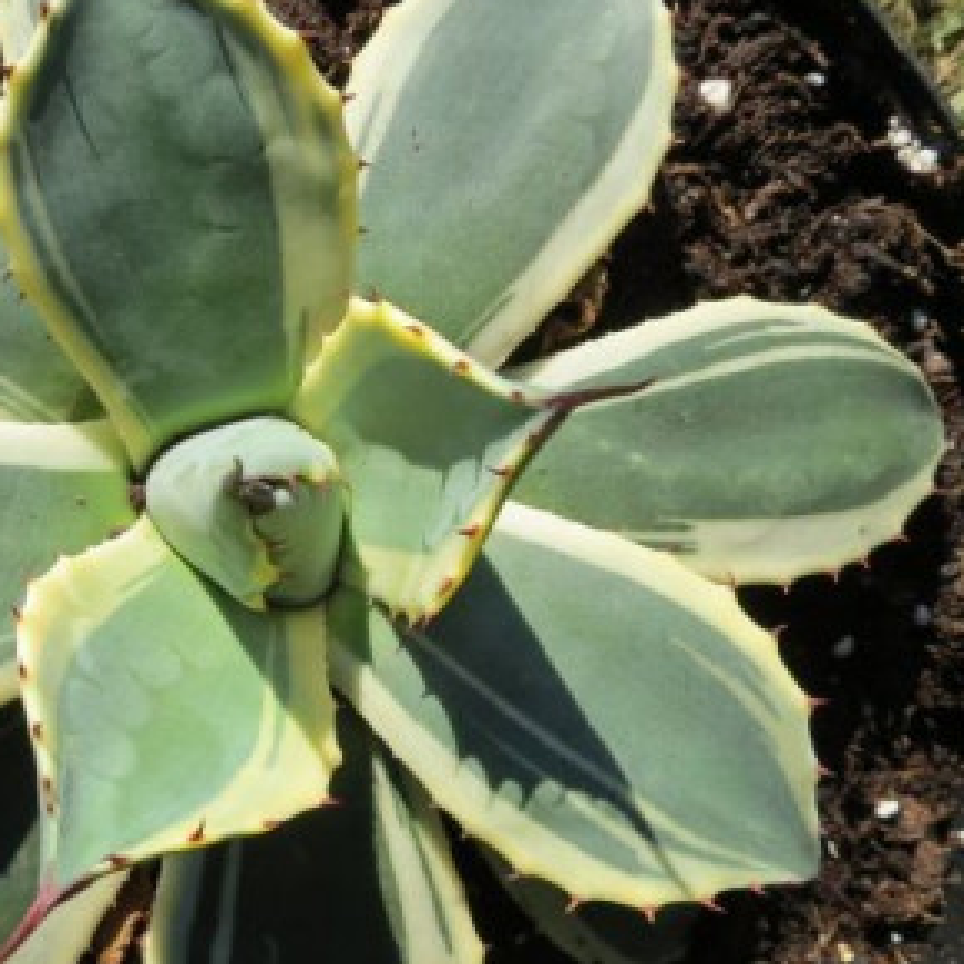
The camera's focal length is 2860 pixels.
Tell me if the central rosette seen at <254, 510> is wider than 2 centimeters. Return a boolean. true
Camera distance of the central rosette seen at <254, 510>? about 49.8 centimeters
